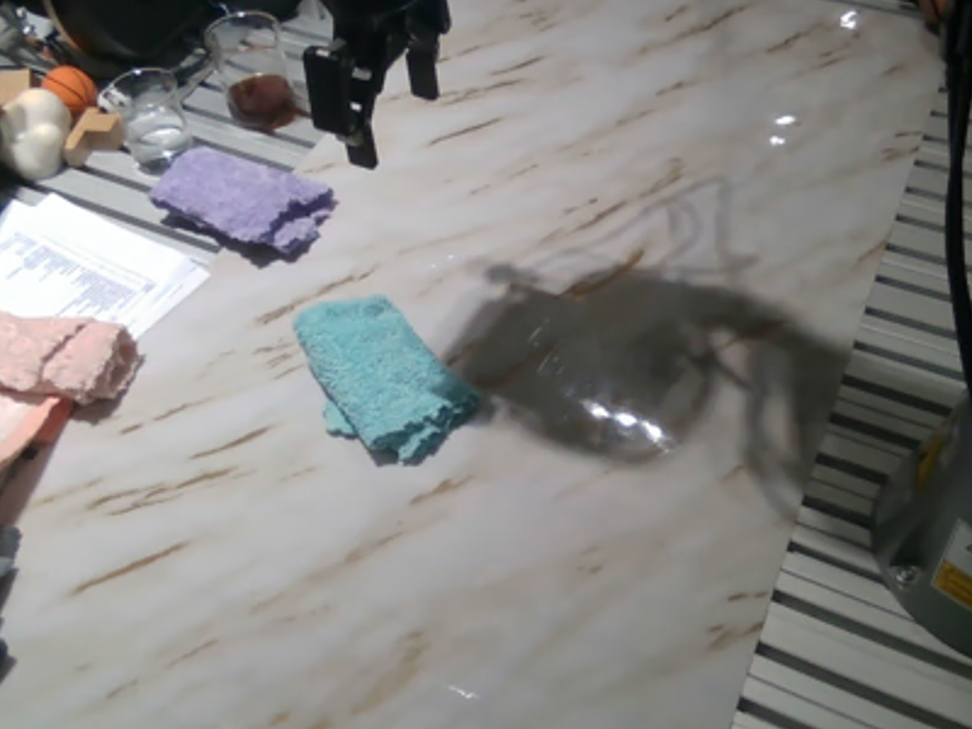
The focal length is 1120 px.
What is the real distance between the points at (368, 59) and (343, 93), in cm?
3.5
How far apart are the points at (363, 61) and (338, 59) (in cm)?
3.5
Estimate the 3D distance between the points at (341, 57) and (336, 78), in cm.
1.4
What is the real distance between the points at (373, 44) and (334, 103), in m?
0.05
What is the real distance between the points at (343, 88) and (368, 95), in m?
0.03
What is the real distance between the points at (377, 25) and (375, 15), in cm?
2.6
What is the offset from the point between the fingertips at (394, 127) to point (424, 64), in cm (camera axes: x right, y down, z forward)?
2.2, -4.8, 0.0
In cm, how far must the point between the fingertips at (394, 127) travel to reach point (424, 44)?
6.7
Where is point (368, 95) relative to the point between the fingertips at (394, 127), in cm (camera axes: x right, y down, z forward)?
-0.9, -0.6, -7.5
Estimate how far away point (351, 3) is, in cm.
72.2
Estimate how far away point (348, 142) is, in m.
0.79
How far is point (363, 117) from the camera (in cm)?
77.2
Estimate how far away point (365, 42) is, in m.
0.75
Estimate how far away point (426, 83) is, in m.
0.85
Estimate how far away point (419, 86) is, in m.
0.86
